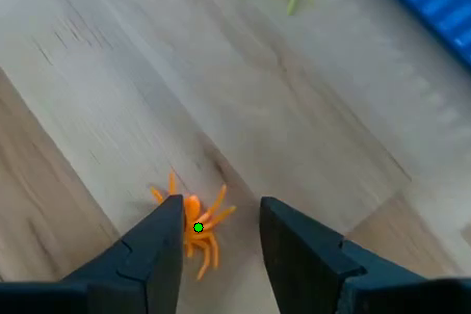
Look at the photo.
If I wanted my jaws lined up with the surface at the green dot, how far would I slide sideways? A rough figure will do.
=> 9 mm left.
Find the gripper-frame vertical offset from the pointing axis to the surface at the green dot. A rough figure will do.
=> 2 mm down.
